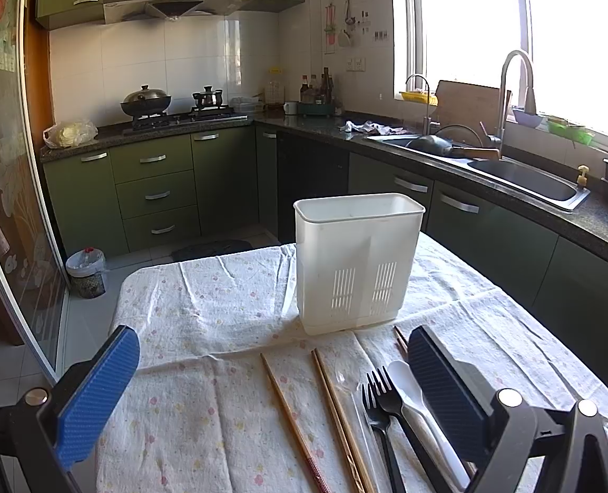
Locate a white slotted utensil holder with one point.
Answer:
[357,261]

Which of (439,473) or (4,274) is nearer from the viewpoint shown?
(439,473)

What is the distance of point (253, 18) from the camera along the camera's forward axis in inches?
80.53

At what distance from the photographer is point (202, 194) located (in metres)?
1.90

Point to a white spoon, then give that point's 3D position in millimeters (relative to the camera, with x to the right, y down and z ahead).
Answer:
(420, 416), at (125, 176, 290)

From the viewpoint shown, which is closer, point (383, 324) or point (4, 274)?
point (383, 324)

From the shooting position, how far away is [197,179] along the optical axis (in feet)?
6.04

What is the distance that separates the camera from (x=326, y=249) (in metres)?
0.34

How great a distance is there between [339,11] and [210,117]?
1103 millimetres

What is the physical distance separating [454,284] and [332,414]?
0.32 metres

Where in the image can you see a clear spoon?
(352, 390)

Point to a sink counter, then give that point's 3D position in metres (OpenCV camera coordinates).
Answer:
(523,179), at (0.818, -0.238, 0.981)

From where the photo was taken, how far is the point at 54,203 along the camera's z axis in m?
1.41

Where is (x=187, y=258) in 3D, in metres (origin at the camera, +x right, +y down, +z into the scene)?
(-0.715, 0.074, 1.914)

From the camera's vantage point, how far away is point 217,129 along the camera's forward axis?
1.77 m

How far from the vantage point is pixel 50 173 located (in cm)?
133.0

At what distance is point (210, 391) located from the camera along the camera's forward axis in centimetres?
31.5

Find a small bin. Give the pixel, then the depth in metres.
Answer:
(86, 271), 1.460 metres

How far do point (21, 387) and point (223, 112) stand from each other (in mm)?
2006

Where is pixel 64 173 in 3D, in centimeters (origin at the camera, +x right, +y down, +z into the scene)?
(-129.1, -39.8, 137.9)

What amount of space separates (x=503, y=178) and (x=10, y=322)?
2.25 m

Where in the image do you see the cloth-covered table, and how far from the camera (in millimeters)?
[196, 432], 266 millimeters

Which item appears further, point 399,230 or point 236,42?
point 236,42
